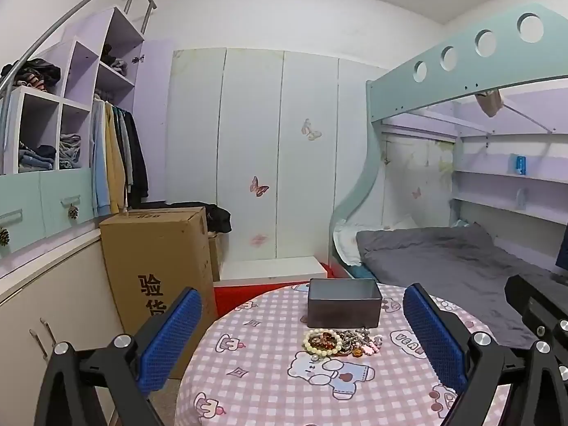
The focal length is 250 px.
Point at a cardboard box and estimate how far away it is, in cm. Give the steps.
Pixel: (215, 239)
Edge pixels: (216, 232), (216, 281)
Size in the image = 281 - 232 = 49 px
Actual size: about 27.0 cm
Distance from the camera = focal length * actual size / size in the image = 250 * 27.0 / 49 = 137.8 cm
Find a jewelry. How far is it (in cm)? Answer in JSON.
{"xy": [322, 343], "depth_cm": 39.0}
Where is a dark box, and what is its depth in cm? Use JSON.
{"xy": [338, 302], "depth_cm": 44.3}
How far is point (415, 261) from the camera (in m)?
1.276
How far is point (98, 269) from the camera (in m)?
0.778
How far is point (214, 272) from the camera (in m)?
1.294
